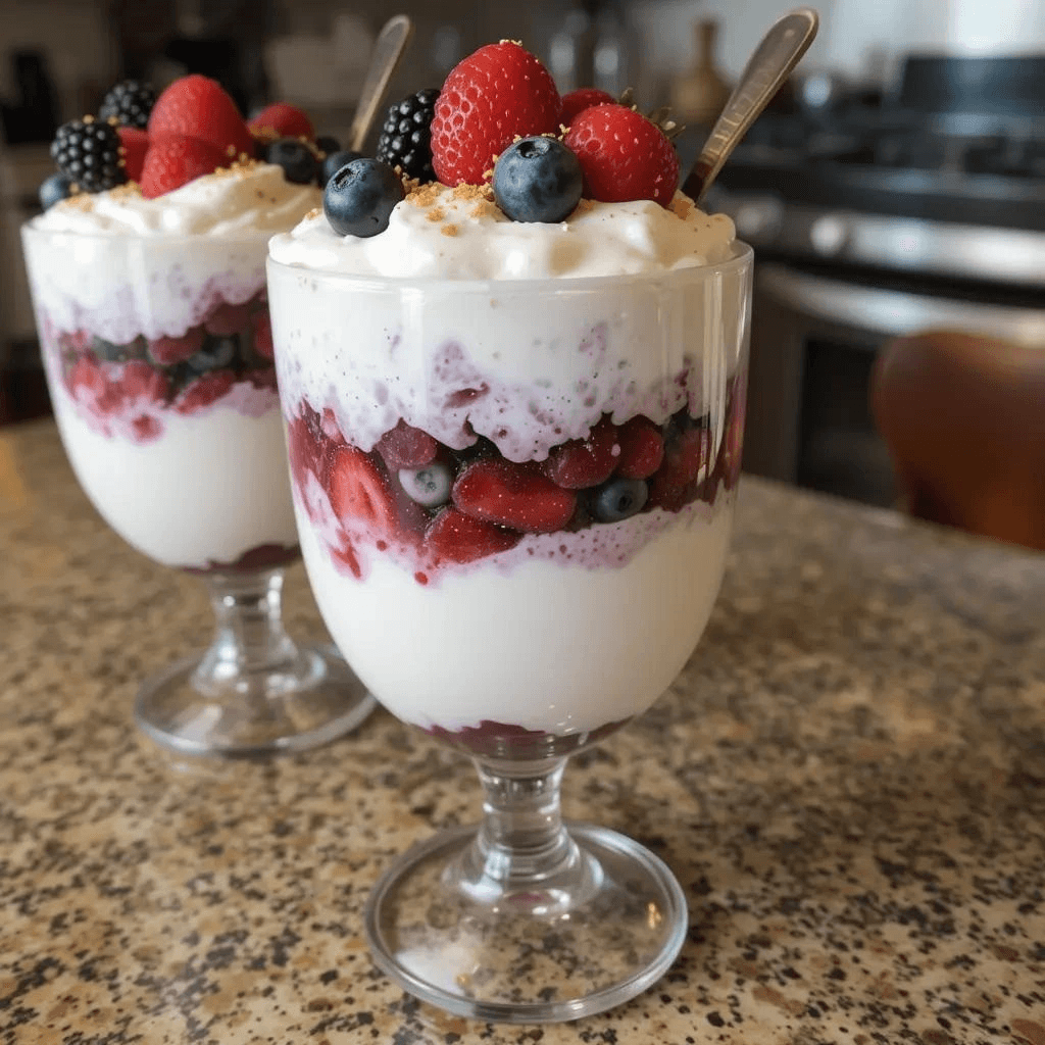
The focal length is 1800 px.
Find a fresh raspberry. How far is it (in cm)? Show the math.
Location: (490, 111)
Opposite edges: (436, 175), (536, 58)
Apparent size = sqrt((536 - 436)^2 + (175 - 58)^2) = 154 px
Physical size ≈ 2.8 cm
Distance = focal length * physical size / apparent size = 1800 * 2.8 / 154 = 32.7 cm
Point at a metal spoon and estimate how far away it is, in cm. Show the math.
Location: (753, 93)
Opposite edges: (689, 196), (810, 7)
Apparent size = sqrt((810 - 689)^2 + (196 - 7)^2) = 224 px
Physical size ≈ 4.3 cm
Distance = focal length * physical size / apparent size = 1800 * 4.3 / 224 = 34.6 cm
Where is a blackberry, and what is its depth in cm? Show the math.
Location: (409, 135)
Opposite edges: (405, 175), (418, 91)
Apparent size = sqrt((418 - 405)^2 + (175 - 91)^2) = 85 px
Physical size ≈ 1.6 cm
Distance = focal length * physical size / apparent size = 1800 * 1.6 / 85 = 33.9 cm
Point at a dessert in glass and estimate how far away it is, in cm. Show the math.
Location: (517, 534)
Opposite edges: (503, 44), (532, 1016)
Apparent size = sqrt((532 - 503)^2 + (1016 - 44)^2) = 972 px
Physical size ≈ 17.4 cm
Distance = focal length * physical size / apparent size = 1800 * 17.4 / 972 = 32.2 cm
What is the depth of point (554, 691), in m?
0.336
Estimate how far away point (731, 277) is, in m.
0.319
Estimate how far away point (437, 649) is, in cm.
33.3
